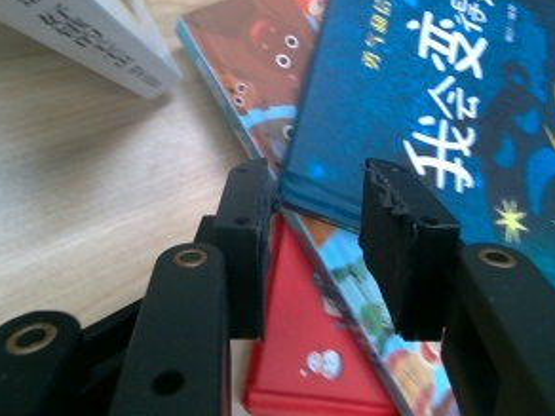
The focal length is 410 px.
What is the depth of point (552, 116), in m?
0.19
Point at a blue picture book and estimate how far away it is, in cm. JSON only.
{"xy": [493, 80], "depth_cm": 18.5}
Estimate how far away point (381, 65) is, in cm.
16.5
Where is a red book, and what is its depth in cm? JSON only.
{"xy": [310, 373], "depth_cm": 14.7}
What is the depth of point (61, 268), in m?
0.14
